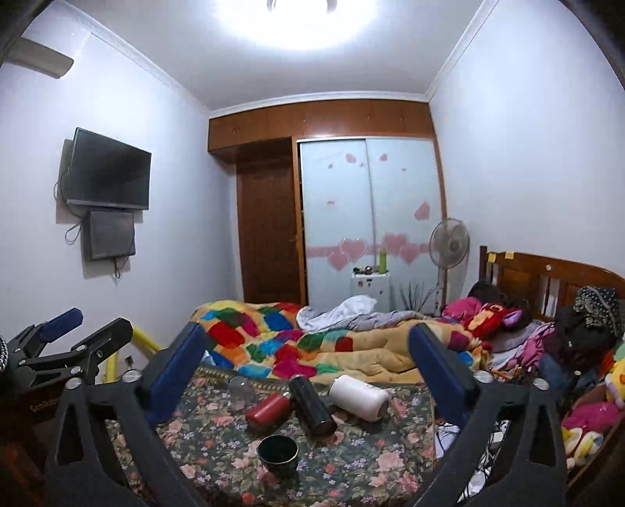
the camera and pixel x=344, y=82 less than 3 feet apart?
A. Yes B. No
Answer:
B
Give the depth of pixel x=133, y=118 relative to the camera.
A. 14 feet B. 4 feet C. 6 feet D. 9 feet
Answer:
B
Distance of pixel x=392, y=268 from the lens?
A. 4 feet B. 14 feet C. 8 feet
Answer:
C
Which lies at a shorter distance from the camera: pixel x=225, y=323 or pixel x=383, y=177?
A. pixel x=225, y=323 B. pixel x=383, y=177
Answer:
A
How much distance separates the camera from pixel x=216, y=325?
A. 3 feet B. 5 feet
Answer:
A
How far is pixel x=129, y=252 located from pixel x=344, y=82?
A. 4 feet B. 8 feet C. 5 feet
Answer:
B
